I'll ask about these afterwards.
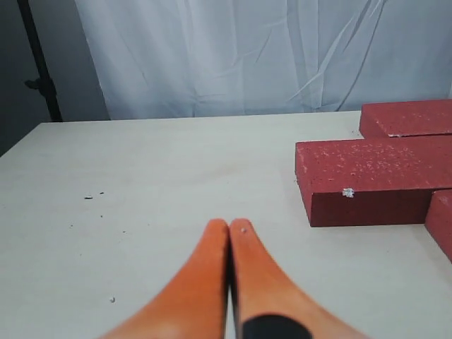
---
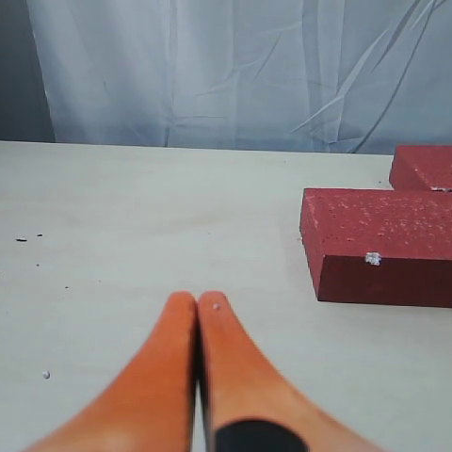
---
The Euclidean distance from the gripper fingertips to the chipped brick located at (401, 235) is 33.5 centimeters.
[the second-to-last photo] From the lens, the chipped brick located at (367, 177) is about 40.2 centimeters away.
